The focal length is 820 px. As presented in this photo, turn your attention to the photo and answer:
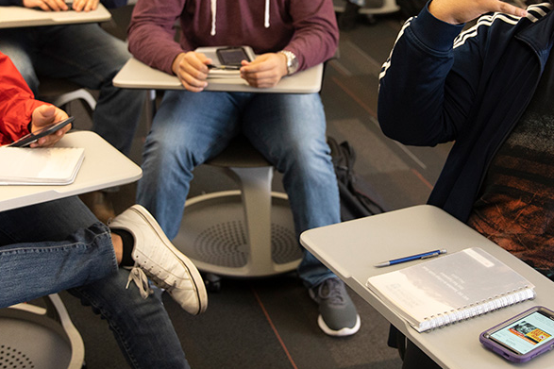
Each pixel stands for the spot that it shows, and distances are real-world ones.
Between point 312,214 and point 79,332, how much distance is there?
706 mm

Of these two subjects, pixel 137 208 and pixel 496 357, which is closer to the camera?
pixel 496 357

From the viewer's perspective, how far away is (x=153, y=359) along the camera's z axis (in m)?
1.71

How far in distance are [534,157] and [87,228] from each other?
915 mm

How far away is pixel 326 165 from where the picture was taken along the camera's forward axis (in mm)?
2244

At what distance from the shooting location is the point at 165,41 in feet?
7.22

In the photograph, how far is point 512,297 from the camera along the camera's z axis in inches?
46.4

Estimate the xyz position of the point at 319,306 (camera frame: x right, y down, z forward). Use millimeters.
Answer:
(118, 335, 2293)

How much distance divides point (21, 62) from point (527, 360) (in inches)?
80.7

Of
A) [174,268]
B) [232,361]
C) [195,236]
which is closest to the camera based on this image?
[174,268]

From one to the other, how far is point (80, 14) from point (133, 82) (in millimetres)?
689

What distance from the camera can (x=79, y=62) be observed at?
9.11 feet

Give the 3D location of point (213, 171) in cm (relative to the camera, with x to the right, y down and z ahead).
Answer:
(-25, -5, 320)

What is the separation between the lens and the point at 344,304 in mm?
2258

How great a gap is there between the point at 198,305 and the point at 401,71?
26.9 inches

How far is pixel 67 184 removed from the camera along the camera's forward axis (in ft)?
4.96

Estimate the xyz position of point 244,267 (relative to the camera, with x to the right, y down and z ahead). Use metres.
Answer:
(-0.09, 0.24, 2.45)

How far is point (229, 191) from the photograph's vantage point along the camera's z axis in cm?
290

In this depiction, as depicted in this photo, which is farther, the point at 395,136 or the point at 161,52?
the point at 161,52

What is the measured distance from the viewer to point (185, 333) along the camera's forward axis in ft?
7.40

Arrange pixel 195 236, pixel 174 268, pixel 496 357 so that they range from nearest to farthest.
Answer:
pixel 496 357 < pixel 174 268 < pixel 195 236

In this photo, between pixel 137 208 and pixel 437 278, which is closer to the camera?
pixel 437 278

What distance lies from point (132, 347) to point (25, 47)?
144 cm
